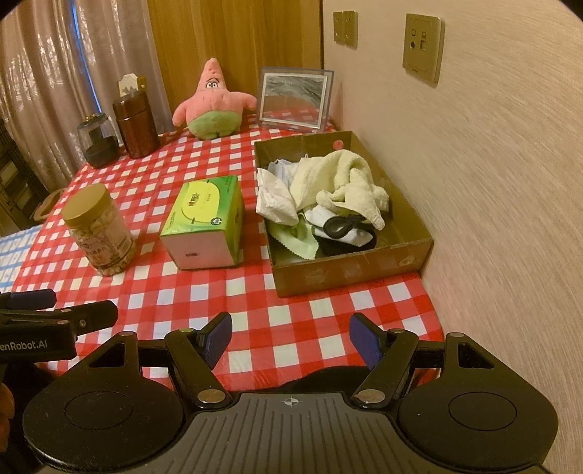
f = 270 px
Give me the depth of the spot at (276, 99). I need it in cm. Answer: 67.5 centimetres.
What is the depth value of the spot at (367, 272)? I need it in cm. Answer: 36.8 centimetres.
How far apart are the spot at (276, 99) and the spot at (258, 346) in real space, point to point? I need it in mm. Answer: 644 millimetres.
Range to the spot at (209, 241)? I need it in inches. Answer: 14.5 inches.
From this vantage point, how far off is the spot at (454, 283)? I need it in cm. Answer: 30.4 centimetres.
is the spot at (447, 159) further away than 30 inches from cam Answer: No.
